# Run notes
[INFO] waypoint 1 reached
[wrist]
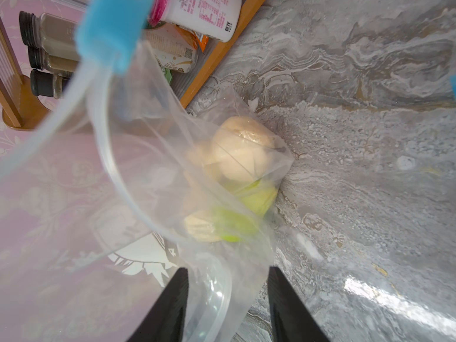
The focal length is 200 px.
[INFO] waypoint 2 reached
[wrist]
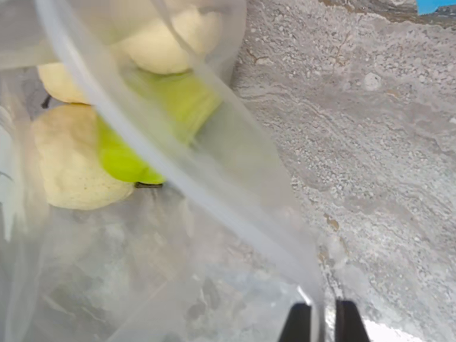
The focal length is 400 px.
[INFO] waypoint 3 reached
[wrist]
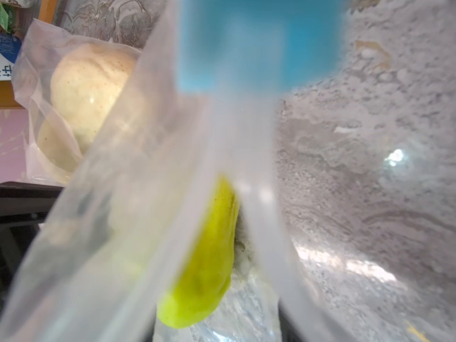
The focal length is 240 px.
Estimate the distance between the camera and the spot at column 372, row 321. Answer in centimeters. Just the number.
11.6
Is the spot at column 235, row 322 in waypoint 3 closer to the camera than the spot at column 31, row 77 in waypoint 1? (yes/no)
Yes
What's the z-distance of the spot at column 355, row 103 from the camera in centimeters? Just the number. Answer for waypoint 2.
22.5
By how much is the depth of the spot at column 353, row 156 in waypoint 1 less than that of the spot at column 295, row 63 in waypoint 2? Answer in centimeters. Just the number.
7.7
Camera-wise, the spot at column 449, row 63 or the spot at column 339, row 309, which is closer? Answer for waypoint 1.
spot at column 449, row 63
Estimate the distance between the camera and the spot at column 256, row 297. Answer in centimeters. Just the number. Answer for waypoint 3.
16.0
